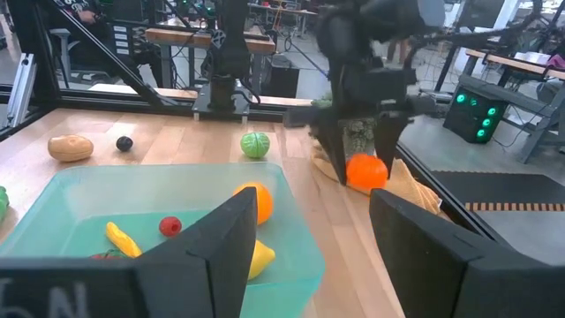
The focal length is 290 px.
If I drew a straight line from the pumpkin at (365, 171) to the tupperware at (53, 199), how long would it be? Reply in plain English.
As the crow flies, the pumpkin at (365, 171) to the tupperware at (53, 199) is 333 millimetres.
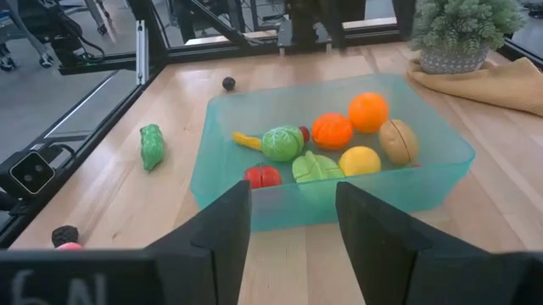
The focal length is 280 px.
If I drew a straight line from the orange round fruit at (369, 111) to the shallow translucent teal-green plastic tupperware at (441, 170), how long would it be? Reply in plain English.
As the crow flies, the orange round fruit at (369, 111) to the shallow translucent teal-green plastic tupperware at (441, 170) is 134 millimetres.
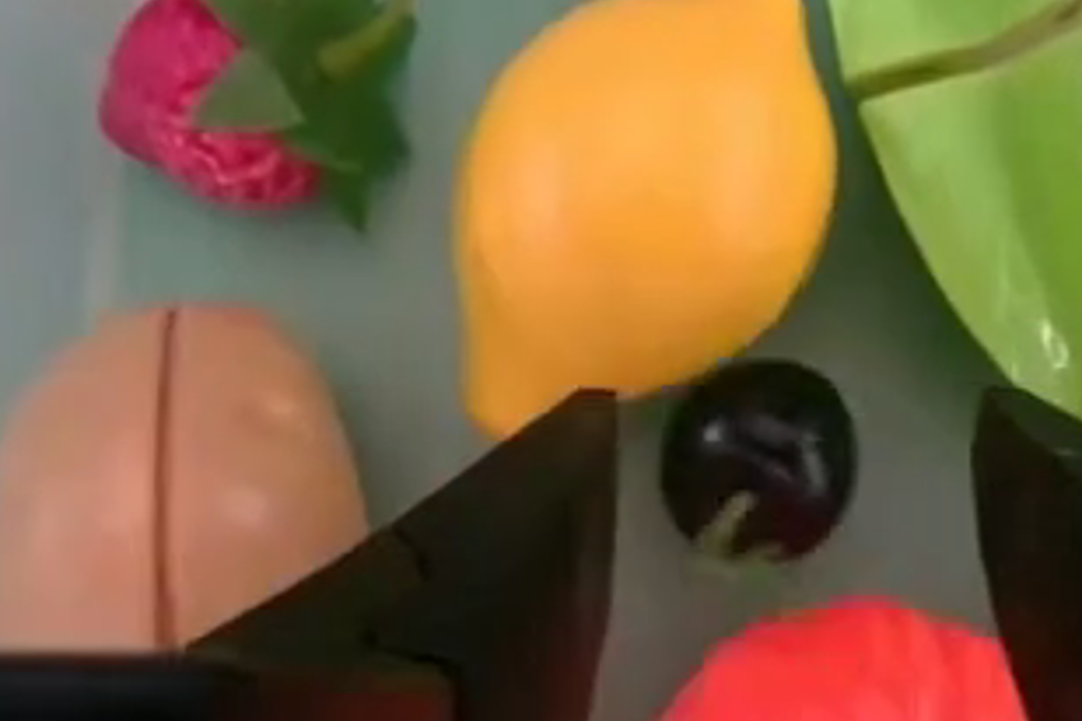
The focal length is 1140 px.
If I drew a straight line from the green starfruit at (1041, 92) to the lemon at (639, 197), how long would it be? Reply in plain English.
As the crow flies, the green starfruit at (1041, 92) to the lemon at (639, 197) is 47 millimetres.
